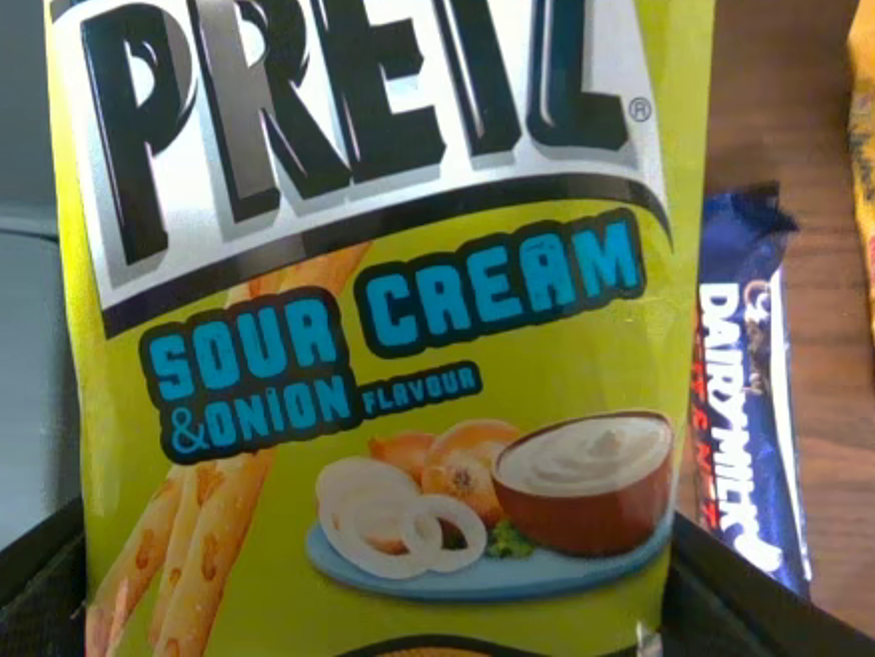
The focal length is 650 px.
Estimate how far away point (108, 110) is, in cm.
7.4
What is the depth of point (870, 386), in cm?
20.5
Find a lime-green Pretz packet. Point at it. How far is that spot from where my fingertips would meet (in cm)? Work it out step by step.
Where the fingertips would meet: at (352, 532), depth: about 9.5 cm
Lime-green Pretz packet: at (380, 120), depth: about 7.1 cm
Forward = object depth - fingertip depth = 7.1 - 9.5 = -2.4 cm
Right of the fingertips: about 0.3 cm
Down from the fingertips: about -5.4 cm
Straight-line distance = sqrt(forward^2 + right^2 + down^2) = sqrt((-2.4)^2 + 0.3^2 + (-5.4)^2) = 5.9 cm
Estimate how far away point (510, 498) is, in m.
0.069
